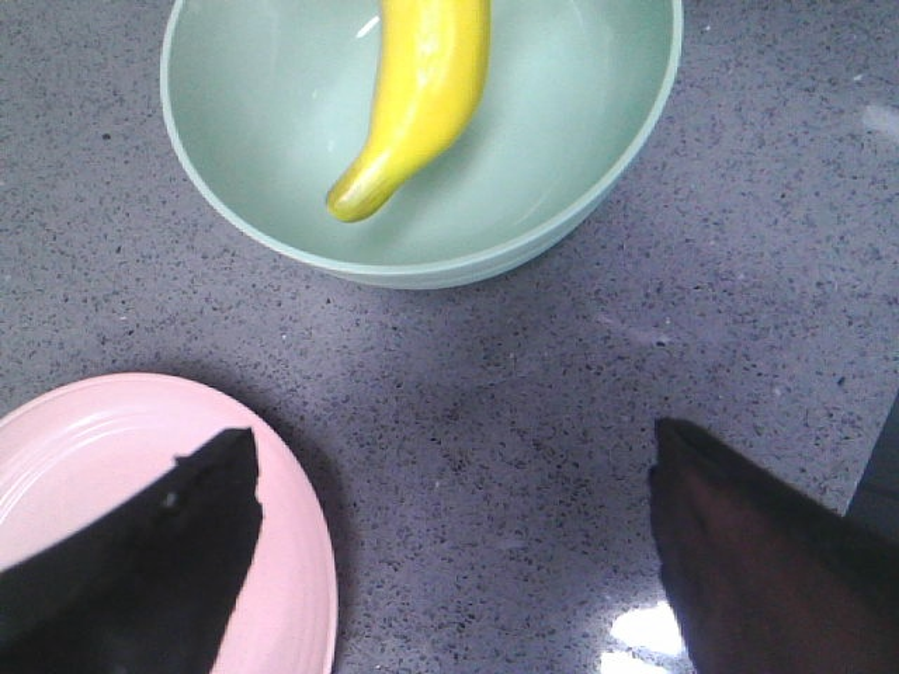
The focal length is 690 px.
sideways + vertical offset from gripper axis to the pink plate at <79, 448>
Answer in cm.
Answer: left: 16.3 centimetres, then down: 9.6 centimetres
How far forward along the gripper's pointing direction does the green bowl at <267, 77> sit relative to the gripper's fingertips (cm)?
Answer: 23.0 centimetres
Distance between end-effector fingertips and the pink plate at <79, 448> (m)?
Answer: 0.259 metres
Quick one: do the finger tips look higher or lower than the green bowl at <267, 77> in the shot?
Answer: lower
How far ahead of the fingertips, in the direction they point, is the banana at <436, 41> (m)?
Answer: 0.174 metres
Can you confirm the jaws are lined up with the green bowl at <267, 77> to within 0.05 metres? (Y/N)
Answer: N
